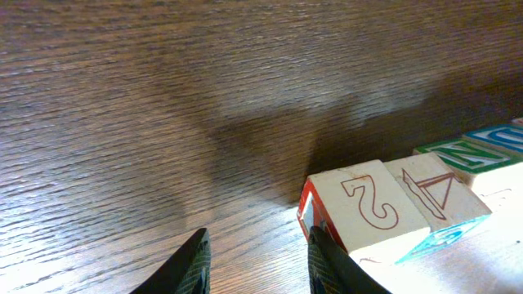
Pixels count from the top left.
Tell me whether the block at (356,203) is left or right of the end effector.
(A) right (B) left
A

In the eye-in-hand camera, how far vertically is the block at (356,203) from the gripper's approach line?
16 mm up

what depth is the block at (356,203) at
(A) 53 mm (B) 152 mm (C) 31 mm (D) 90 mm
D

